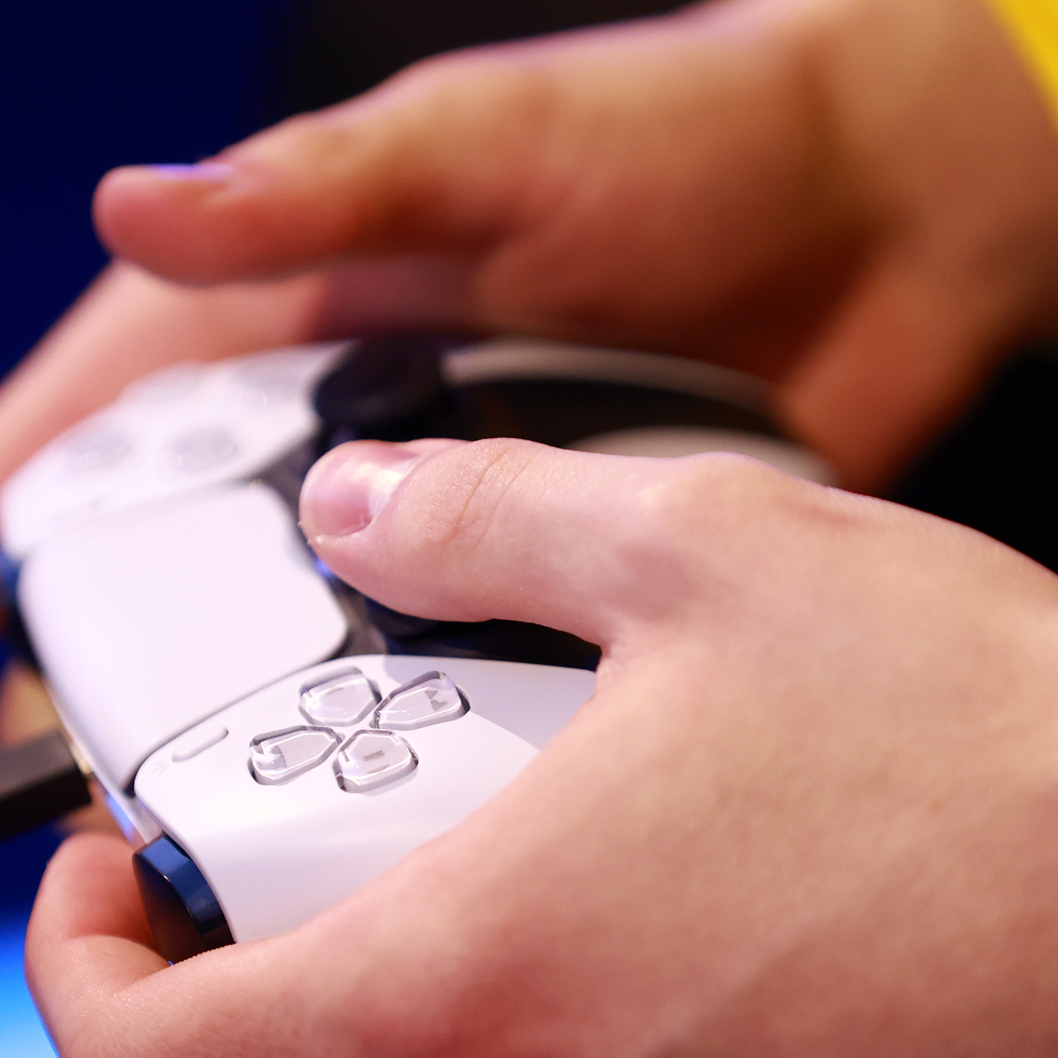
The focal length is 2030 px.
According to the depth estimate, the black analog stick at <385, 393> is 27 cm from the camera.
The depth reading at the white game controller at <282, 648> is 25 cm.
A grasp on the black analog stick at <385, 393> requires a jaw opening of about 2 cm.
